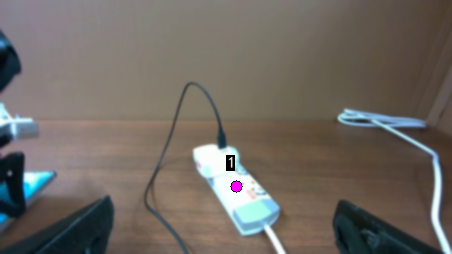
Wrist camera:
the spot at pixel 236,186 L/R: right
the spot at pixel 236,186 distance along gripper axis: 214 millimeters
